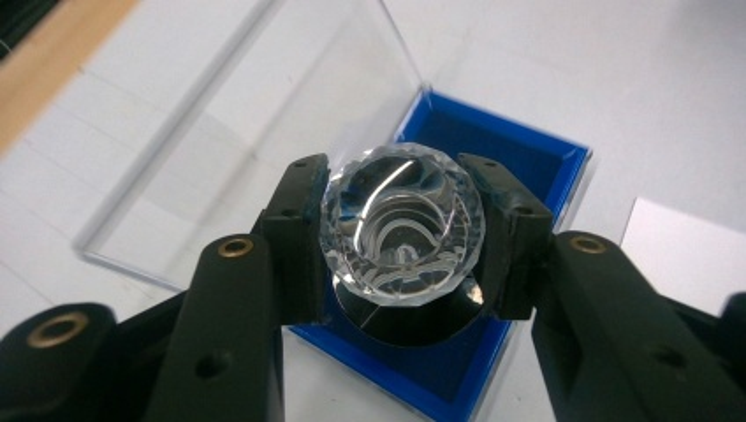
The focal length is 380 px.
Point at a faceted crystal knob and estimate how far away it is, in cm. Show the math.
Pixel: (407, 192)
Endpoints: (402, 145), (402, 305)
Size in pixels = 305 - 145 = 160 px
True size ≈ 4.2 cm
Depth = focal length × true size / size in pixels = 380 × 4.2 / 160 = 10.0 cm
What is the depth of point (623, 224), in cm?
17.2
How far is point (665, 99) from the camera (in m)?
0.188
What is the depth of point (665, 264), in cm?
16.3
